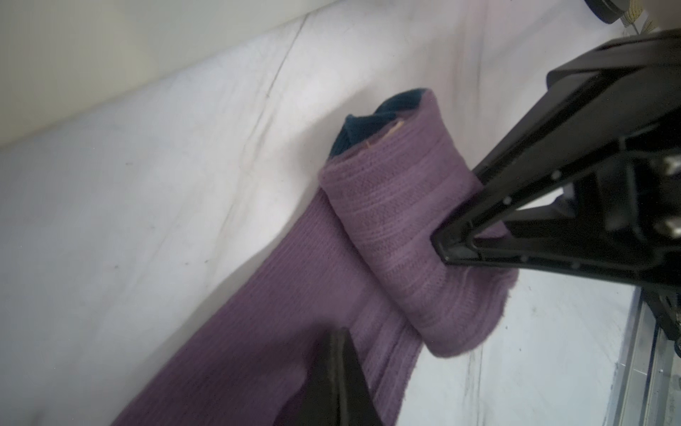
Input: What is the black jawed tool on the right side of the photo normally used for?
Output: Gripping and holding things
Input: Give the depth of the spot located at column 401, row 236 relative to the camera. Give it in cm. Digits only.
Output: 9.1
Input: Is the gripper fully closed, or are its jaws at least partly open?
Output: At least partly open
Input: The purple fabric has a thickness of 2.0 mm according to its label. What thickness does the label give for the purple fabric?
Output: 2.0 mm
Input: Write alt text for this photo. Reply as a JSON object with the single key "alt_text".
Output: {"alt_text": "A black robotic gripper at a folded piece of ribbed purple fabric on a pale, streaked surface."}
Input: Estimate how far from the lens the spot located at column 258, row 350 is. Give it in cm. Digits only.
Output: 8.5
